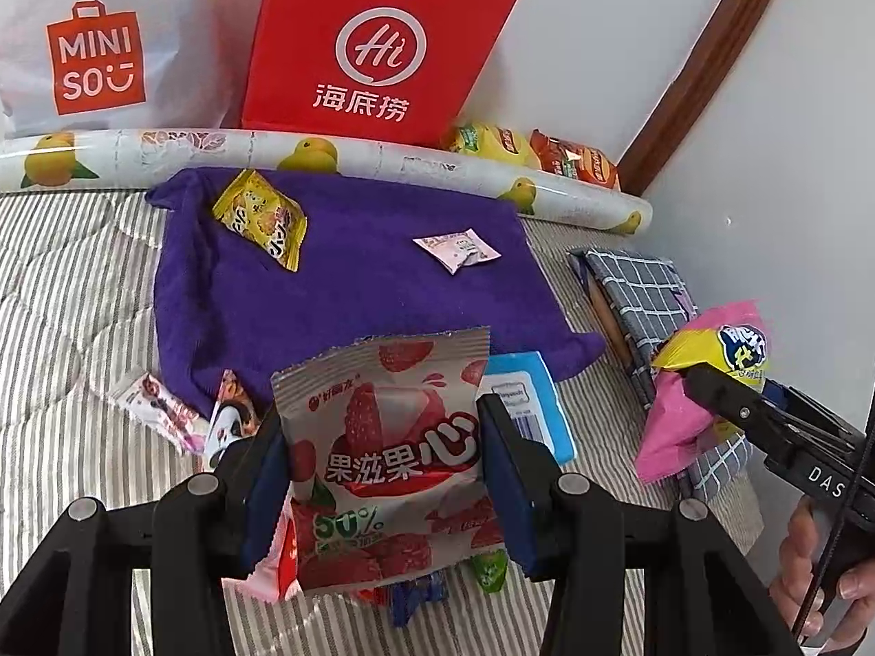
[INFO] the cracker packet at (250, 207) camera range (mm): 318
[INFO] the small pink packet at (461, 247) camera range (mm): 404
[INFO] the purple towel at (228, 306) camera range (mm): 302
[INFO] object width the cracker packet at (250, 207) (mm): 45
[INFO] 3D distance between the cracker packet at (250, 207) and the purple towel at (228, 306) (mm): 80
